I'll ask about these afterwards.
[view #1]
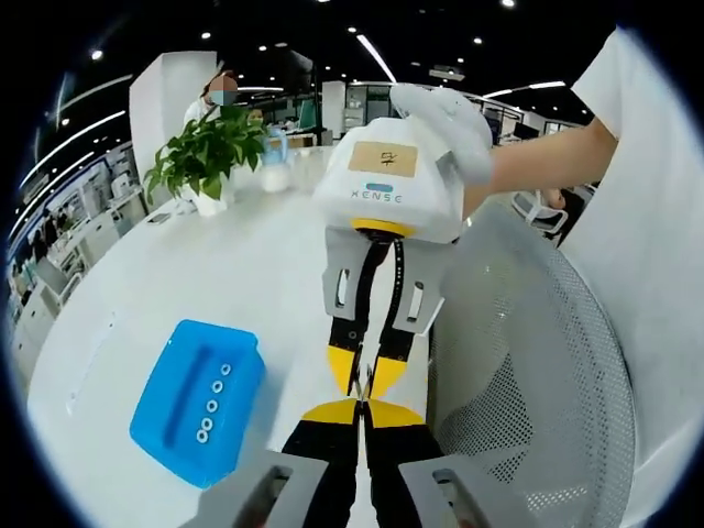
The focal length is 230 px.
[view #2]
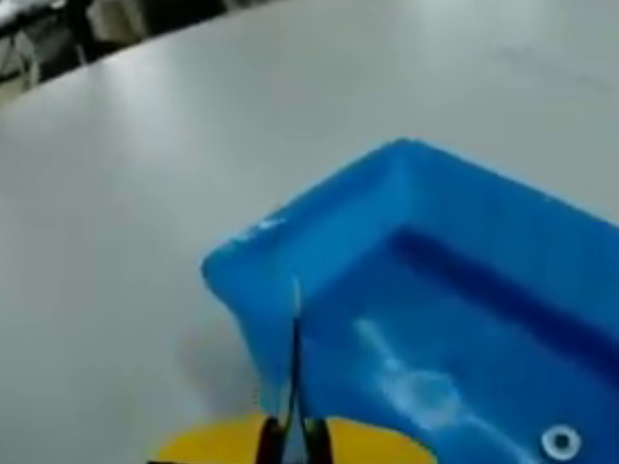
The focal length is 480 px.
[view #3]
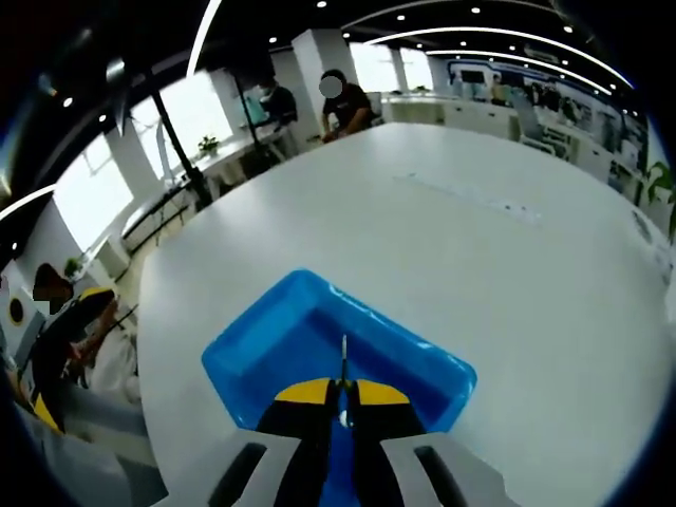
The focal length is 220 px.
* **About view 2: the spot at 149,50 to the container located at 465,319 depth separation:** 16.9 inches.
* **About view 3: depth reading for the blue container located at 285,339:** 8.1 inches.
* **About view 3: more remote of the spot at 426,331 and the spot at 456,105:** The spot at 456,105.
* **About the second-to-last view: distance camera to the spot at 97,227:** 11.8 inches.
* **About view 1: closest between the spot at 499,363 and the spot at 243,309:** The spot at 499,363.
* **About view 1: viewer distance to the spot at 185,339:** 8.6 inches.
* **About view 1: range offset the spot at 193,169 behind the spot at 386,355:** 10.2 inches.
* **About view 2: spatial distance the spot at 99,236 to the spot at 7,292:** 2.9 inches.
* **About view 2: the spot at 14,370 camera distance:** 8.2 inches.
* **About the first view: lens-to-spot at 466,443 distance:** 7.0 inches.
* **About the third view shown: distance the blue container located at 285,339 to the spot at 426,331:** 5.2 inches.
